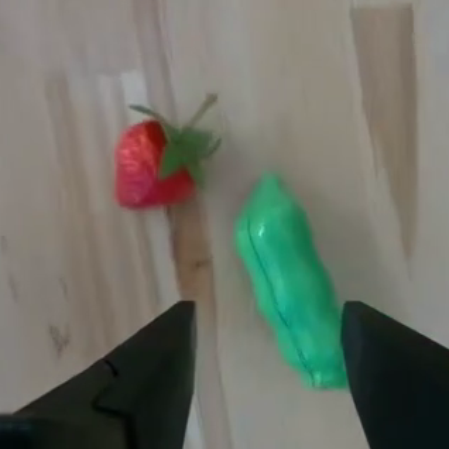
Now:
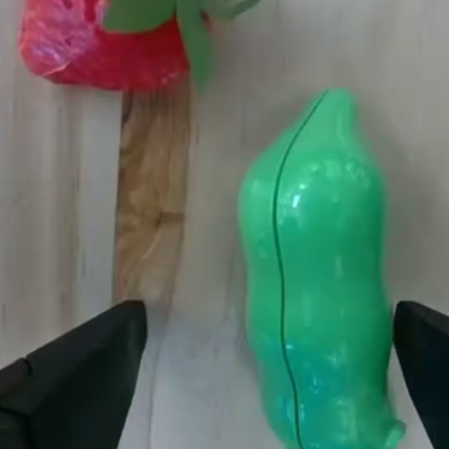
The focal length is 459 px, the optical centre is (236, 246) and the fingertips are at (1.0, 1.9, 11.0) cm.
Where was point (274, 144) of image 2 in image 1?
[244, 209]
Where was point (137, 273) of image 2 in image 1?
[192, 296]
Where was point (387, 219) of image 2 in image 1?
[313, 225]
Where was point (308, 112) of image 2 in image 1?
[256, 187]
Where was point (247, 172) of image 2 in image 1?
[235, 229]
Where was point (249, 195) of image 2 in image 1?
[238, 239]
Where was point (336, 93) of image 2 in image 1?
[268, 174]
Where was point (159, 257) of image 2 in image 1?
[202, 285]
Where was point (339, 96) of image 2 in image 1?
[270, 178]
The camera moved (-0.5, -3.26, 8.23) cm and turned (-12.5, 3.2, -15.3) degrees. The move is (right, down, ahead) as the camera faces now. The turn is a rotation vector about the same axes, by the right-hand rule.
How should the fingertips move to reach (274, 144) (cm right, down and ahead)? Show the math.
In image 1: (244, 209)
Lens distortion: small
Without the rotation = (244, 209) rotated by (12.5, -3.2, 15.3) degrees = (242, 106)
Shift in y = 106 - 144 = -38 px
Pixels from centre = 106 - 246 = -140 px
Depth = (focal length · move down - pixels from centre · move ahead) / shift = (459 · (-3.26) - (-140) · 8.23) / (-38) = (-1496.34 - (-1152.2)) / (-38) = -344.14 / (-38) = 9.1 cm
Right of the camera = (x - centre x) · depth / focal length = (274 - 236) · 9.1 / 459 = 0.8 cm
Down from the camera = (y - centre y) · depth / focal length = (144 - 246) · 9.1 / 459 = -2.0 cm
From the fingertips = (right, down, depth) - fingertips = (0.8, -2.0, 9.1) - (1.0, 1.9, 11.0) = (-0.2, -3.9, -1.9) cm
If I closed now, would that point be between the fingertips? no
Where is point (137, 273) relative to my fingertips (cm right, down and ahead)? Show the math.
In image 1: (192, 296)
Lens distortion: small
Without the rotation = (192, 296) rotated by (12.5, -3.2, 15.3) degrees = (168, 180)
Shift in y = 180 - 273 = -93 px
Pixels from centre = 180 - 246 = -66 px
Depth = (focal length · move down - pixels from centre · move ahead) / shift = (459 · (-3.26) - (-66) · 8.23) / (-93) = (-1496.34 - (-543.18)) / (-93) = -953.16 / (-93) = 10.2 cm
Right of the camera = (x - centre x) · depth / focal length = (137 - 236) · 10.2 / 459 = -2.2 cm
Down from the camera = (y - centre y) · depth / focal length = (273 - 246) · 10.2 / 459 = 0.6 cm
From the fingertips = (right, down, depth) - fingertips = (-2.2, 0.6, 10.2) - (1.0, 1.9, 11.0) = (-3.2, -1.3, -0.8) cm
If I closed now, would that point be between the fingertips? maybe
